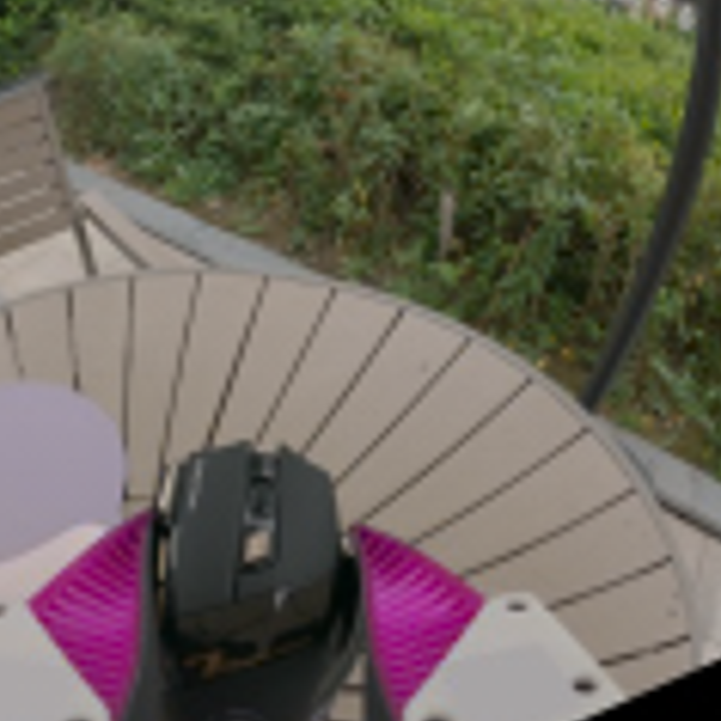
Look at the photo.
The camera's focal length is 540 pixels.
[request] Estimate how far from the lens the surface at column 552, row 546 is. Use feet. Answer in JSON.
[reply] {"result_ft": 1.2}
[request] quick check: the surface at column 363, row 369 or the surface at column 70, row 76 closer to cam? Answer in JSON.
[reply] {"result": "surface at column 363, row 369"}
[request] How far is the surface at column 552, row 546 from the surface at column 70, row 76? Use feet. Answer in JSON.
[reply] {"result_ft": 9.7}
